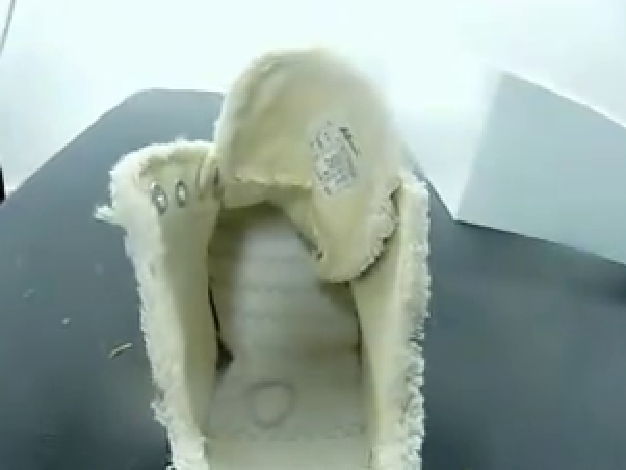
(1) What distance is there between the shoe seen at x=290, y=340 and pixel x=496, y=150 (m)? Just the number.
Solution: 0.255
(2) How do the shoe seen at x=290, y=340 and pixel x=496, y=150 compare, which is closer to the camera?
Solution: shoe seen at x=290, y=340
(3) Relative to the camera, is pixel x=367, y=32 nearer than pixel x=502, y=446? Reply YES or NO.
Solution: NO
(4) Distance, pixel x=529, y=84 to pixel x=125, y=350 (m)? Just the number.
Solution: 0.342
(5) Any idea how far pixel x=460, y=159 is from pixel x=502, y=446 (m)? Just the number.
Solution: 0.271
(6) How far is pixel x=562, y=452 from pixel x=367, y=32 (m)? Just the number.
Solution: 1.489
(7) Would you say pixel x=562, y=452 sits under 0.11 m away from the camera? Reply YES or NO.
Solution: NO
